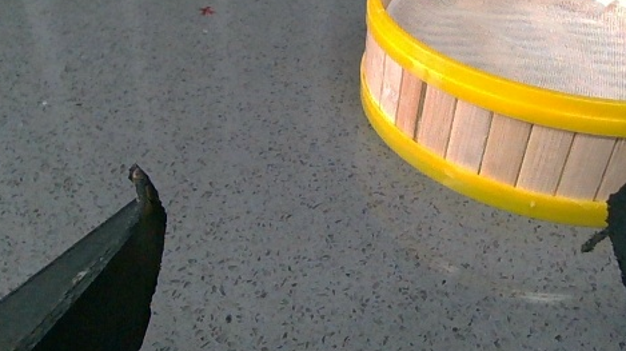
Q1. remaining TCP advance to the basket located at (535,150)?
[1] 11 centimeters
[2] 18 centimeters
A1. 1

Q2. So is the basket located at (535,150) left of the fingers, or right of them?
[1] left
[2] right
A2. 2

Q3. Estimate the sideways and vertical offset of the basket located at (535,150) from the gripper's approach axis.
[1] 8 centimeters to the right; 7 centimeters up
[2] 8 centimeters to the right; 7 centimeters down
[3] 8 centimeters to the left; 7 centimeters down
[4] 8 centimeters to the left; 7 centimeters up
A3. 2

